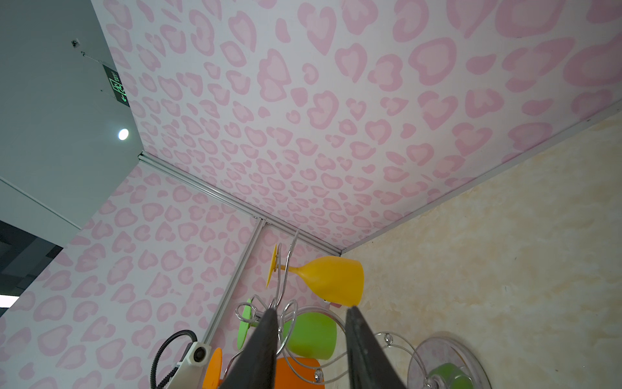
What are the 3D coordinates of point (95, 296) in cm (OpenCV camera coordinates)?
(-69.3, 30.5, 70.5)

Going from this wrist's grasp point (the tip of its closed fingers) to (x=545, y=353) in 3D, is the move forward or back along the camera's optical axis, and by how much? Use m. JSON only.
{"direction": "forward", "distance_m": 0.180}

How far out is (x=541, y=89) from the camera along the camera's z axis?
1.141 feet

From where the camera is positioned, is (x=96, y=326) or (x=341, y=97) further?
(x=96, y=326)

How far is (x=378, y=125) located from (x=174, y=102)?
0.597 meters

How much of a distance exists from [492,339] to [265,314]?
0.417 m

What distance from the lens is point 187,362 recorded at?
374mm

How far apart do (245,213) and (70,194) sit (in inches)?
82.75

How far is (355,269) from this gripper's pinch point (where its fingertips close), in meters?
0.324

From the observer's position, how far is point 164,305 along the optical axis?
756 millimetres

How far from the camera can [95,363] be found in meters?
0.645

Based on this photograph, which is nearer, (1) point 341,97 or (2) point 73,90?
(1) point 341,97

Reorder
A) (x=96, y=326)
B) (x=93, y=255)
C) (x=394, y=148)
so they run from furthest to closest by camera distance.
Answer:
(x=93, y=255) > (x=96, y=326) > (x=394, y=148)

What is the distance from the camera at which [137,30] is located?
1.689 feet

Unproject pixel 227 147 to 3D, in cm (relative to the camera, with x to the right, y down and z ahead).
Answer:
(-27.5, -15.1, 73.6)

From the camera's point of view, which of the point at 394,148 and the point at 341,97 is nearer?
the point at 341,97

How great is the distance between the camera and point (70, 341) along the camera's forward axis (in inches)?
25.42

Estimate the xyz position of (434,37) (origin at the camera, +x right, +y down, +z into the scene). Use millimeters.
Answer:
(199, -234, 343)

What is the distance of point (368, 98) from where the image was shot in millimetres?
453

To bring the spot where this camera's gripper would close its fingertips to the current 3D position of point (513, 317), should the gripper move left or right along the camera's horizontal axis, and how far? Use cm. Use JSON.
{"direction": "right", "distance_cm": 30.1}

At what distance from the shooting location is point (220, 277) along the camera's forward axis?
2.793 ft

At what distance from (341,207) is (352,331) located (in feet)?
2.304

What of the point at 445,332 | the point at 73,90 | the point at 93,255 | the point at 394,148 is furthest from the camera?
the point at 73,90

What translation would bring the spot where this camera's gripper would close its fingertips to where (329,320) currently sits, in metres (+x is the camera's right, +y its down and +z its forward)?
(0.039, 0.168, 0.313)

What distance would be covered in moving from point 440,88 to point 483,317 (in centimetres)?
37.3

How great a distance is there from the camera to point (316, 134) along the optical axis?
57.0 centimetres

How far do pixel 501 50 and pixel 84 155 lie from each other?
9.044ft
